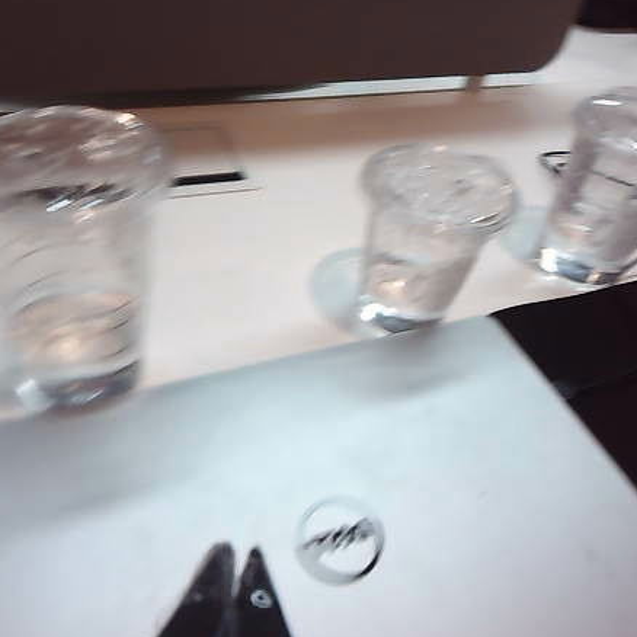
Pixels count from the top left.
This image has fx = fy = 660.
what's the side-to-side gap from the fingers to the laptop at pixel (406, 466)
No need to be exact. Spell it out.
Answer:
six centimetres right
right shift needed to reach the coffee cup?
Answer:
yes
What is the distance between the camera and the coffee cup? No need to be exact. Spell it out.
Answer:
thirty-seven centimetres
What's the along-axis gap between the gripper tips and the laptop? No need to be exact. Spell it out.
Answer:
twenty centimetres
